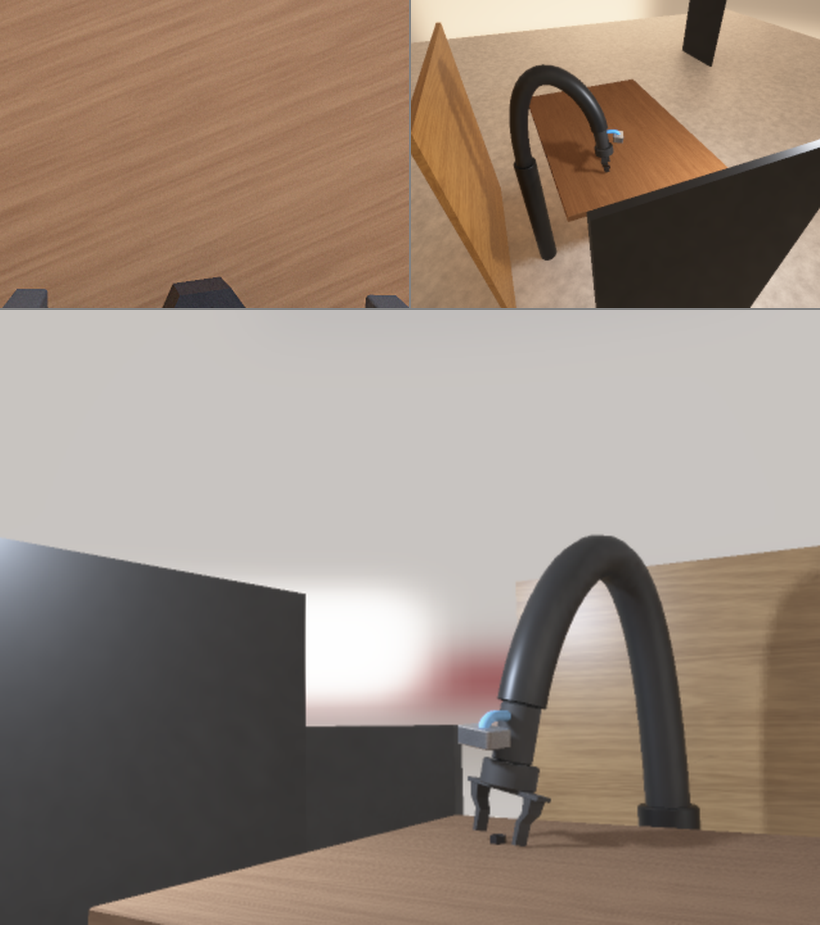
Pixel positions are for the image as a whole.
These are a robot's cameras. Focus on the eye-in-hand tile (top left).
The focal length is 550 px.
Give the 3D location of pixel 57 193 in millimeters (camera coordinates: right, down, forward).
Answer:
(-32, 9, 119)

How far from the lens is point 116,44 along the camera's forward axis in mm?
120

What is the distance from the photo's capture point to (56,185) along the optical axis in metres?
0.119

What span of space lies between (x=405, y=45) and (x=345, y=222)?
4.4 centimetres

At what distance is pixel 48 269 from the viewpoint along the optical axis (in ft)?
0.389

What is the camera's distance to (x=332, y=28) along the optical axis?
13.1 centimetres

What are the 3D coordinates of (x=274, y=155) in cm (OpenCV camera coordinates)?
(1.6, 0.0, 12.9)

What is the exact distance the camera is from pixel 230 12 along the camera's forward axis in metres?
0.126

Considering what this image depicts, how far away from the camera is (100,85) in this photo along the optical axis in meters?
0.120

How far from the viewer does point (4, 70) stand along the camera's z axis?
4.56 inches

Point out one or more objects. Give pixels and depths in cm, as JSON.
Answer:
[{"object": "nut", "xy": [195, 300], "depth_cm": 11.5}]

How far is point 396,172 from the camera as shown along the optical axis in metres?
0.135

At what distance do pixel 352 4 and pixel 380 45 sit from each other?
0.012 metres
